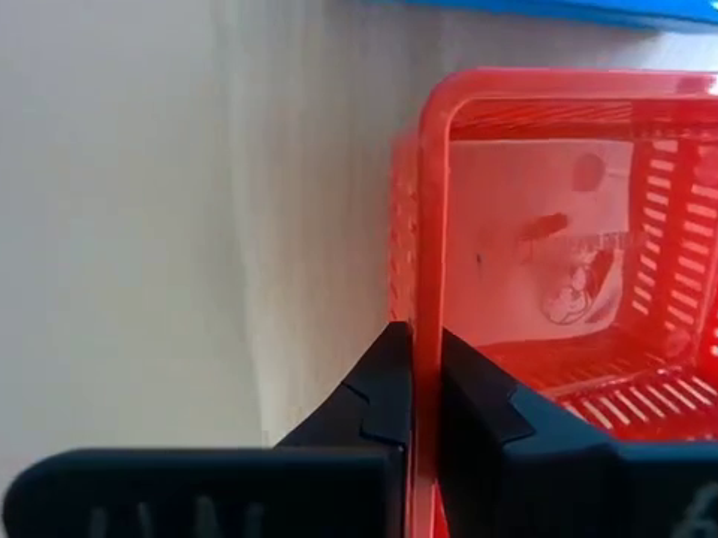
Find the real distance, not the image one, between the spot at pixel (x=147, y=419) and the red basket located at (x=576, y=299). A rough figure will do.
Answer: 9 inches
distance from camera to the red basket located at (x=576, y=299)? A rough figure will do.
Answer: 10 inches
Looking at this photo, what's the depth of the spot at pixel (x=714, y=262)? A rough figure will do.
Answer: 9 inches
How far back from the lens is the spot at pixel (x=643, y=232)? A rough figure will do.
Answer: 10 inches
